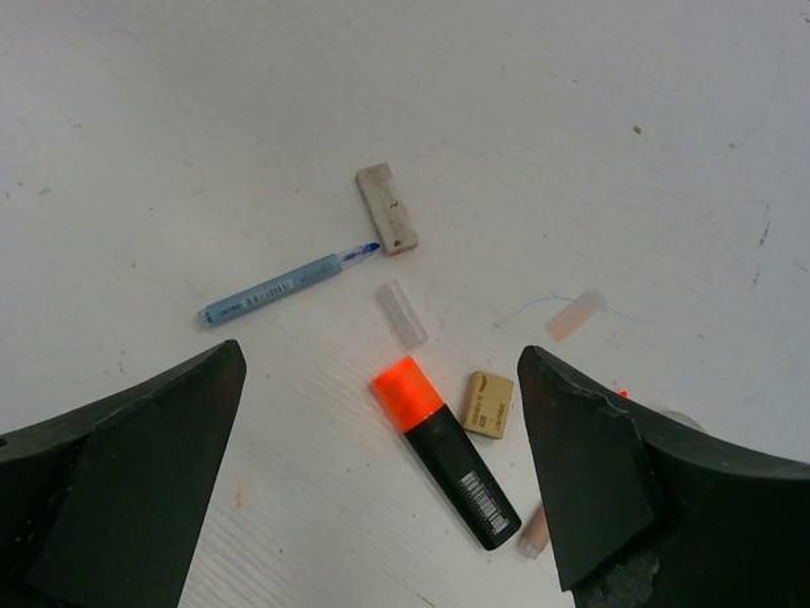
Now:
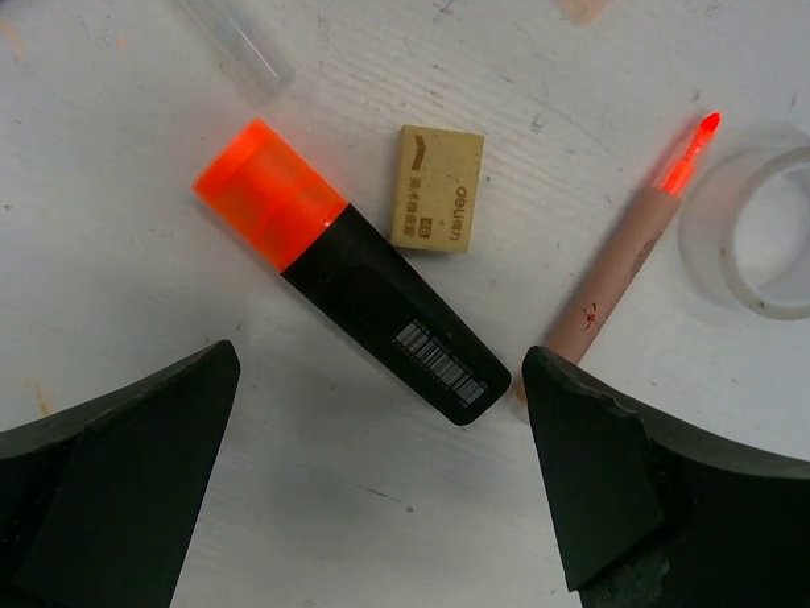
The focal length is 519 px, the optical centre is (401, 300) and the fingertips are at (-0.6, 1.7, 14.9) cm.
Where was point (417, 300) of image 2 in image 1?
[474, 460]
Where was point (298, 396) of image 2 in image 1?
[391, 517]
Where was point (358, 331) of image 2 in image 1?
[439, 473]
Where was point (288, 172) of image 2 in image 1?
[418, 383]
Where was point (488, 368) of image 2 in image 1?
[510, 511]
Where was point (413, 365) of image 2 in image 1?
[468, 499]
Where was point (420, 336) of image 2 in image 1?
[474, 482]
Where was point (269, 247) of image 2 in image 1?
[402, 418]
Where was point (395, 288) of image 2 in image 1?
[464, 450]
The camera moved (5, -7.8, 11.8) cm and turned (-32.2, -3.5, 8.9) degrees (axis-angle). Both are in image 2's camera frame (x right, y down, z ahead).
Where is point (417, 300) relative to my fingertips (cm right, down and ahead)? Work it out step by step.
In image 1: (474, 460)
Lens distortion: small
Corrected for the turn = (474, 460) rotated by (32.2, 3.5, -8.9) degrees = (508, 145)
Disparity in y = 145 − 300 = -155 px
Pixels from centre = 145 − 300 = -155 px
Depth = (focal length × move down − pixels from centre × move ahead) ÷ disparity = (519 × (-7.8) − (-155) × 11.8) ÷ (-155) = (-4048.2 − (-1829)) ÷ (-155) = -2219.2 ÷ (-155) = 14.3 cm
Right of the camera = (x − centre x) × depth ÷ focal length = (417 − 401) × 14.3 ÷ 519 = 0.4 cm
Down from the camera = (y − centre y) × depth ÷ focal length = (300 − 300) × 14.3 ÷ 519 = 0.0 cm
From the fingertips = (right, down, depth) − fingertips = (0.4, 0.0, 14.3) − (-0.6, 1.7, 14.9) = (1.0, -1.7, -0.6) cm
Is that point where the fingertips would close? maybe
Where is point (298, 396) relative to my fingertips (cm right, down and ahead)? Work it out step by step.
In image 1: (391, 517)
Lens distortion: small
Corrected for the turn = (391, 517) rotated by (32.2, 3.5, -8.9) degrees = (432, 211)
Disparity in y = 211 − 396 = -185 px
Pixels from centre = 211 − 300 = -89 px
Depth = (focal length × move down − pixels from centre × move ahead) ÷ disparity = (519 × (-7.8) − (-89) × 11.8) ÷ (-185) = (-4048.2 − (-1050.2)) ÷ (-185) = -2998 ÷ (-185) = 16.2 cm
Right of the camera = (x − centre x) × depth ÷ focal length = (298 − 401) × 16.2 ÷ 519 = -3.2 cm
Down from the camera = (y − centre y) × depth ÷ focal length = (396 − 300) × 16.2 ÷ 519 = 3.0 cm
From the fingertips = (right, down, depth) − fingertips = (-3.2, 3.0, 16.2) − (-0.6, 1.7, 14.9) = (-2.6, 1.3, 1.3) cm
Is that point where the fingertips would close? no
